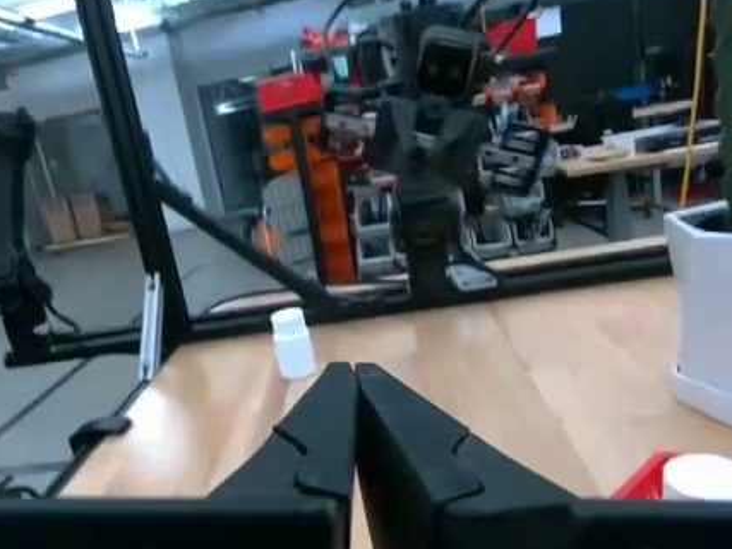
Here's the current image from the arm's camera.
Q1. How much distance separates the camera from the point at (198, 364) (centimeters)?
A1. 68.0 cm

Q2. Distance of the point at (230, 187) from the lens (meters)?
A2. 4.543 m

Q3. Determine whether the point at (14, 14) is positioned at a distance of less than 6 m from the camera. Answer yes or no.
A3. yes

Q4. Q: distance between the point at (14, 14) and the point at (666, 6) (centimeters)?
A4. 458.7 cm

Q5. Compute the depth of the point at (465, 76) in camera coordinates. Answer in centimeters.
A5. 46.2 cm

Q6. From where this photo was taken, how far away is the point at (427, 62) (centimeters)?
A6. 46.8 cm

